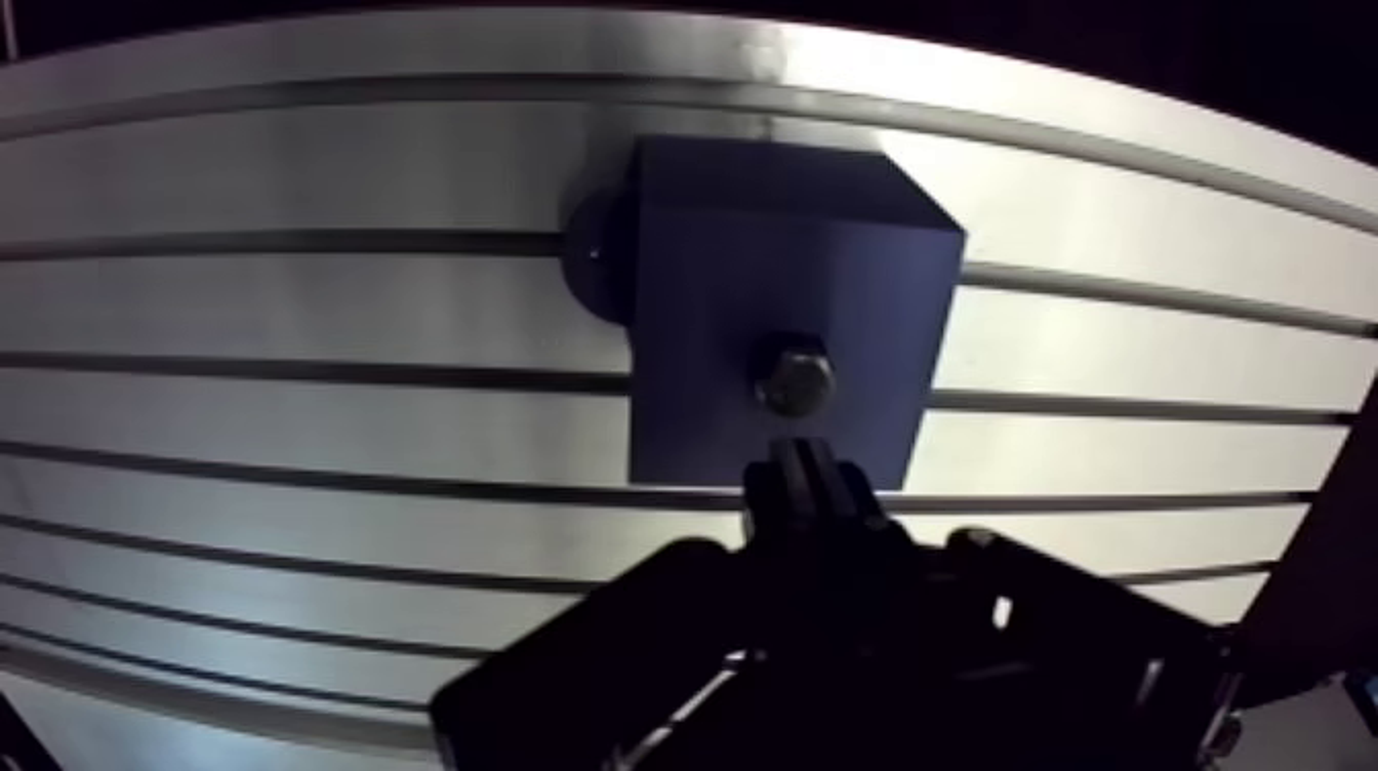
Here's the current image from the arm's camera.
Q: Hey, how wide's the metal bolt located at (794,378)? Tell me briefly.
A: About 2 cm.
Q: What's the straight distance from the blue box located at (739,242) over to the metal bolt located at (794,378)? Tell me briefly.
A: Roughly 3 cm.
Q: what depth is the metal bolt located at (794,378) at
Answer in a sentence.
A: I'd say 17 cm.
